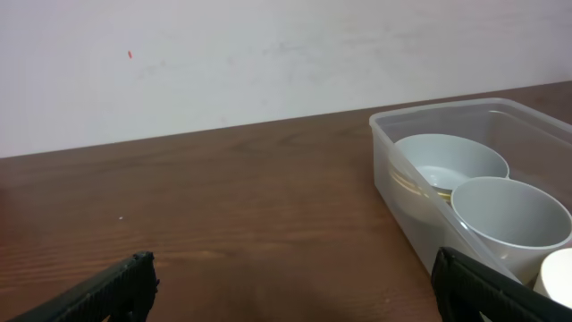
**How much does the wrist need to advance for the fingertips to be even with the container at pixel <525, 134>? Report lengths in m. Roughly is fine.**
0.23

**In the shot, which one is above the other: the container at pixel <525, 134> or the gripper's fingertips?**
the container at pixel <525, 134>

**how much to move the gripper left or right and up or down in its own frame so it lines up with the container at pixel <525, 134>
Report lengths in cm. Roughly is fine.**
right by 27 and down by 4

